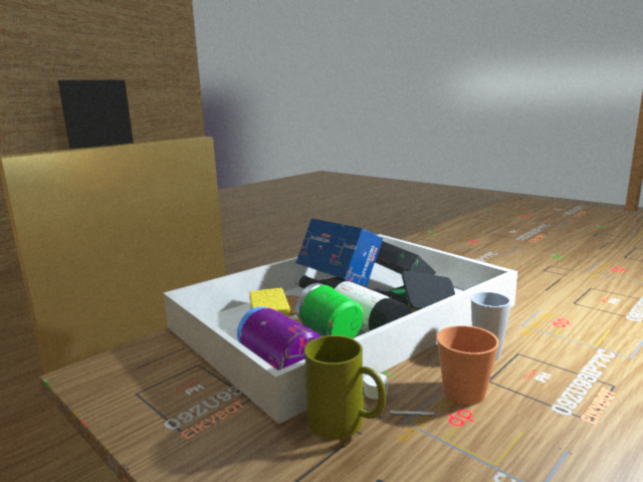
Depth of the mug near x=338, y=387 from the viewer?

about 633 mm

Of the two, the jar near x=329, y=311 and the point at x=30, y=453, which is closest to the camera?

the jar near x=329, y=311

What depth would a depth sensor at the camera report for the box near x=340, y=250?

about 1017 mm

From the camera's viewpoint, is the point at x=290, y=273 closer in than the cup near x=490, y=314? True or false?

false

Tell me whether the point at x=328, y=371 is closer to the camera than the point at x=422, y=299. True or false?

true

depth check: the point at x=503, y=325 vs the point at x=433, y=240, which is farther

the point at x=433, y=240

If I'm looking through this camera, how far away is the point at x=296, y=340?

about 743 mm

